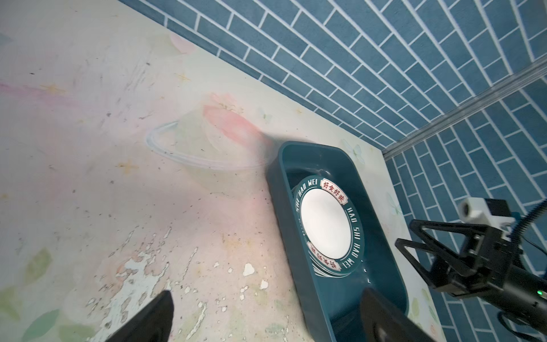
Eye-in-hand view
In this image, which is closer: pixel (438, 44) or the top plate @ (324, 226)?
The top plate @ (324, 226).

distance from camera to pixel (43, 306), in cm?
18.8 centimetres.

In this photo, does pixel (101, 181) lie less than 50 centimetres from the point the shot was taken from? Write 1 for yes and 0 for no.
1

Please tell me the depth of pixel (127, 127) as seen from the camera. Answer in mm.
294 millimetres.

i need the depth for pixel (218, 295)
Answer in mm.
275 millimetres.

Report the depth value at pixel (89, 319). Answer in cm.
20.1 centimetres.

